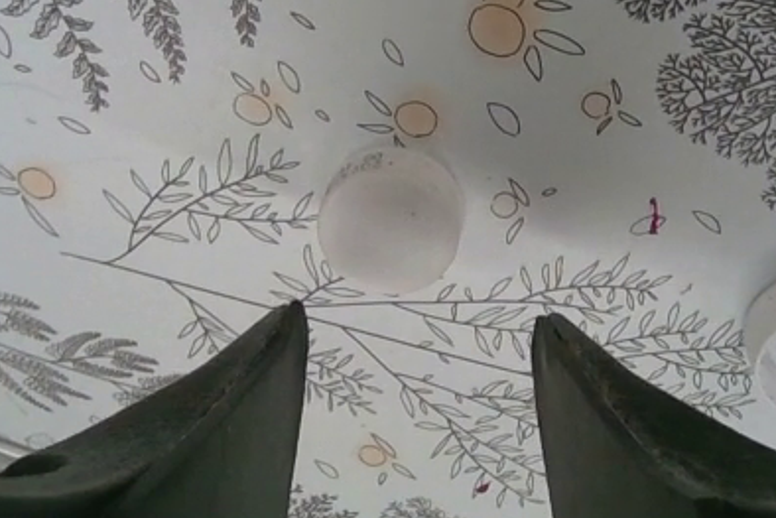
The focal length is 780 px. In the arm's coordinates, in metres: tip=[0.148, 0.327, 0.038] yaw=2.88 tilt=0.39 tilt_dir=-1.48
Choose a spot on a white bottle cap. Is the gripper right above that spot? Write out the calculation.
White bottle cap: pixel (390, 217)
Spot straight below the gripper: (428, 284)
Error right in the picture ≈ -0.008 m
Error up in the picture ≈ 0.015 m
Picture right, in the arm's axes = (cos(yaw), sin(yaw)) = (cos(2.88), sin(2.88)) = (-0.966, 0.259)
Picture up, in the arm's axes = (-sin(yaw), cos(yaw)) = (-0.259, -0.966)
Move = error right * picture right + error up * picture up = -0.008 * (-0.966, 0.259) + 0.015 * (-0.259, -0.966) = (0.004, -0.017) m
Target = tip + move = (0.148, 0.327) + (0.004, -0.017) = (0.152, 0.310) m
Length of the move = sqrt(0.004^2 + (-0.017)^2) = 0.017 m
Lined up (within 0.02 m)? 0.017 < 0.02, so yes
